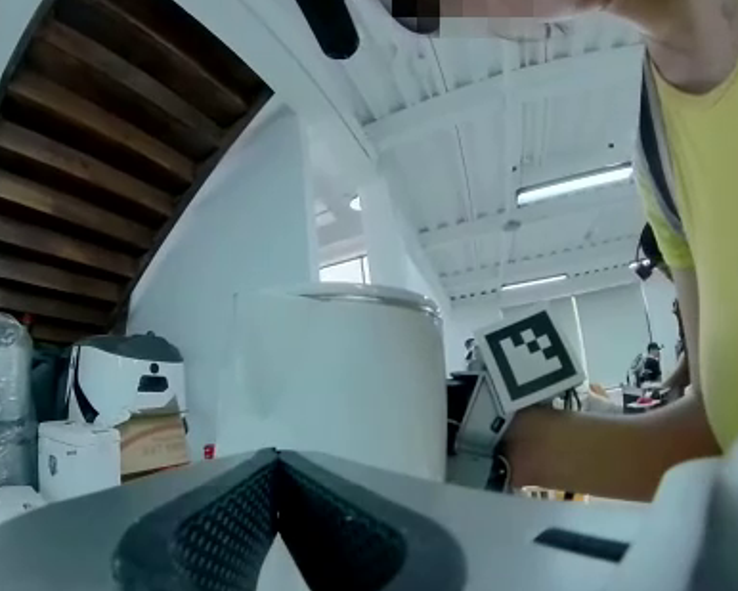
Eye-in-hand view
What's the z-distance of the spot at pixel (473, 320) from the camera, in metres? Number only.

6.32

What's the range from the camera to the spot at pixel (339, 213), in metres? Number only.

3.52

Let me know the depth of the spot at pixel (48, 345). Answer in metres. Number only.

1.26

